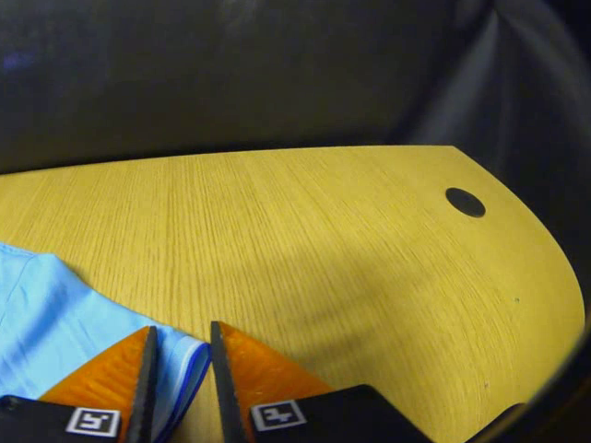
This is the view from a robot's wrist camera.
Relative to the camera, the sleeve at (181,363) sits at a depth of 118 millimetres.
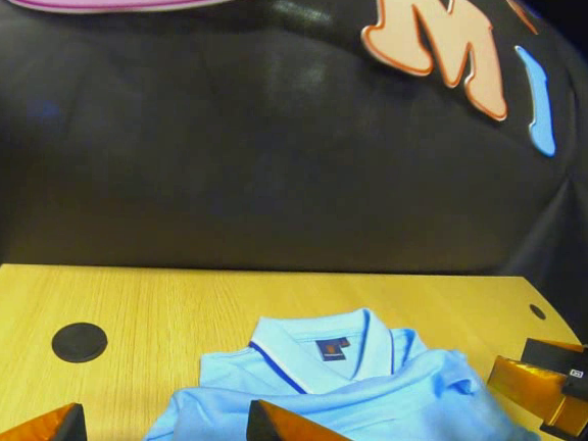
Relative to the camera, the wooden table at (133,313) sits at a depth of 258 millimetres.
